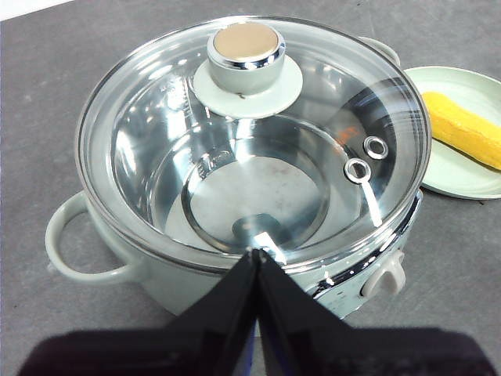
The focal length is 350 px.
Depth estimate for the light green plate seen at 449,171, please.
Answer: about 38.9 centimeters
